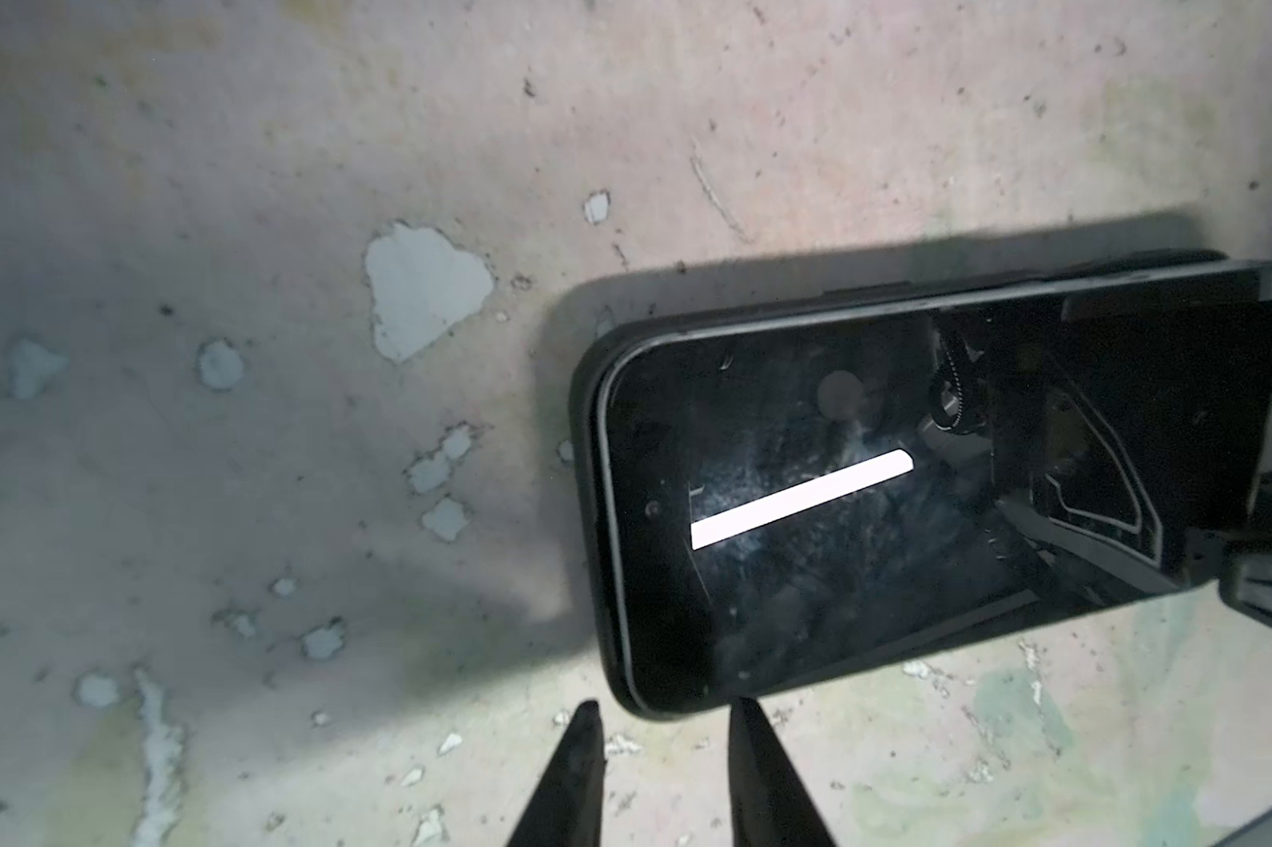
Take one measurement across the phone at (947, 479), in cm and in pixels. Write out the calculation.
Real size ≈ 7.7 cm
Endpoints: (920, 286), (971, 642)
Apparent size = √((971 − 920)² + (642 − 286)²) = 360 px
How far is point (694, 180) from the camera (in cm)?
9.3
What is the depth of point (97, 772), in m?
0.09
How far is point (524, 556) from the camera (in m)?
0.10
